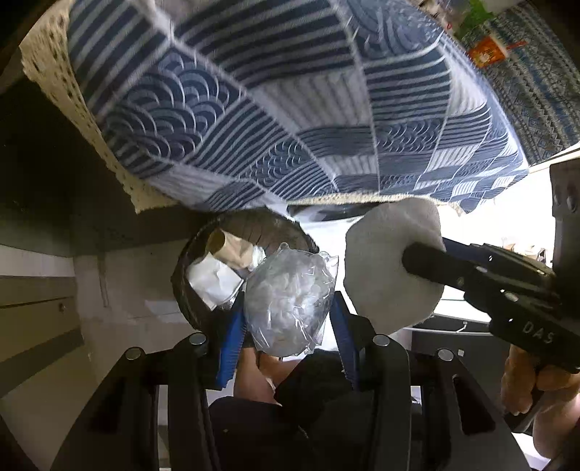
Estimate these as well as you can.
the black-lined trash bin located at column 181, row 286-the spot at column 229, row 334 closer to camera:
the spot at column 229, row 334
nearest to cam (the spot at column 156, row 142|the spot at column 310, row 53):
the spot at column 310, row 53
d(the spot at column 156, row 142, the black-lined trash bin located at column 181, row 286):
10 inches
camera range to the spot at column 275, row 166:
9 inches
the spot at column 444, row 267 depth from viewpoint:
4 inches
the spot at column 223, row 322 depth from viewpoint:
3 inches
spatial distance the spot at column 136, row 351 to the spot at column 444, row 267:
6 inches
